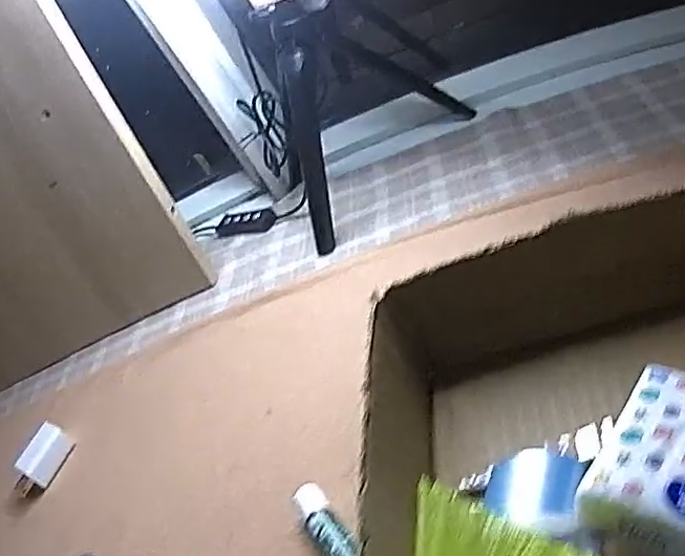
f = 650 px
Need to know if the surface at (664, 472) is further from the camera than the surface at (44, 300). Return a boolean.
false
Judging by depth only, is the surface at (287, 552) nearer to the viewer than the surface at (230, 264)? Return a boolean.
true
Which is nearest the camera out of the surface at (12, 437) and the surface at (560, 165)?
the surface at (560, 165)
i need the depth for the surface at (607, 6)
0.537 m
